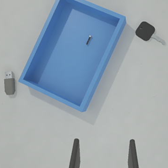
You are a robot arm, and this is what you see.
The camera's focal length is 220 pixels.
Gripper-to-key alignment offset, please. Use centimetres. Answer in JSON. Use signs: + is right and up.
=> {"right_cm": 6.6, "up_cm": 0.8}
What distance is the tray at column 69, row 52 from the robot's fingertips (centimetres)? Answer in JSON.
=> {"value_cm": 24.8}
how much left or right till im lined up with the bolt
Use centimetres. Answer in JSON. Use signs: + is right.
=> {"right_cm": -2.8}
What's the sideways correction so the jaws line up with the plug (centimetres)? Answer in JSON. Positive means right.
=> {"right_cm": -16.1}
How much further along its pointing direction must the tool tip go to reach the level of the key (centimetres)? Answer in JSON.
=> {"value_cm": 24.1}
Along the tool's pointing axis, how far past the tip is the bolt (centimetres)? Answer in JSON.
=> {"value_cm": 24.3}
